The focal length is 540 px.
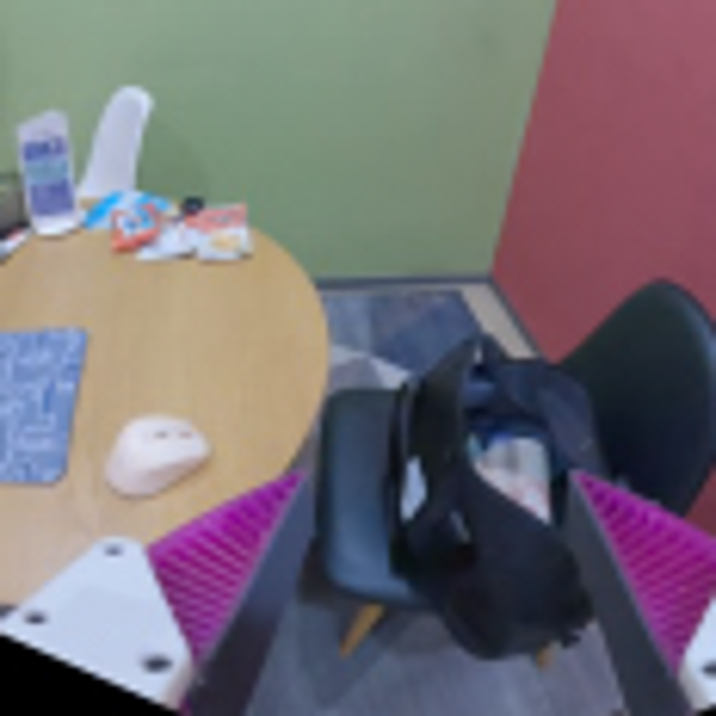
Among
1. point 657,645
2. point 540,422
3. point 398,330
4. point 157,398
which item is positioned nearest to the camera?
point 657,645

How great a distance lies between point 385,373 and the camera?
1793 mm

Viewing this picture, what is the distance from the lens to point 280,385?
0.640 m

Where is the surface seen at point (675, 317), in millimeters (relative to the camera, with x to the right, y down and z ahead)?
(471, -49, 707)

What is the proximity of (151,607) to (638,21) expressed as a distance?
5.089 ft

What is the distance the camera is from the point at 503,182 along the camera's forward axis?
1845 mm

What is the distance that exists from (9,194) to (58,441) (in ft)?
1.726

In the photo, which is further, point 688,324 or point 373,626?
point 373,626

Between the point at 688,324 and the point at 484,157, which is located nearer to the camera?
the point at 688,324

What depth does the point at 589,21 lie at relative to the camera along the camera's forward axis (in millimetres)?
1263

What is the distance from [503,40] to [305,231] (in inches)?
36.85

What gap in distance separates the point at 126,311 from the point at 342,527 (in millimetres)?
446

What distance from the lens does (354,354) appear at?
1839mm

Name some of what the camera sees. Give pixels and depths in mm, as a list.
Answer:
- black chair (657,373): 733 mm
- white mouse (163,453): 496 mm
- round wooden table (212,348): 674 mm
- black bag (490,521): 531 mm
- white bottle (120,151): 1189 mm

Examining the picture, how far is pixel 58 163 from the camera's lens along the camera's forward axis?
0.769m

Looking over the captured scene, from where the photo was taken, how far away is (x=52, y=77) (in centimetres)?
128.2

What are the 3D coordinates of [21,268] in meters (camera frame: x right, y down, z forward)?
(-0.562, -0.121, 0.753)

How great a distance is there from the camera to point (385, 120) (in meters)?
1.615
